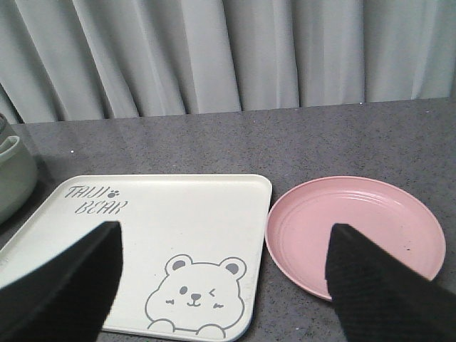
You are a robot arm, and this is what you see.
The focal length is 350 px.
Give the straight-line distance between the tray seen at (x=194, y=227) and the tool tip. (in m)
0.389 m.
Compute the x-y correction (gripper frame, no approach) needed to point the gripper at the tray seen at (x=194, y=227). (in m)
Left 0.044 m, then down 0.198 m.
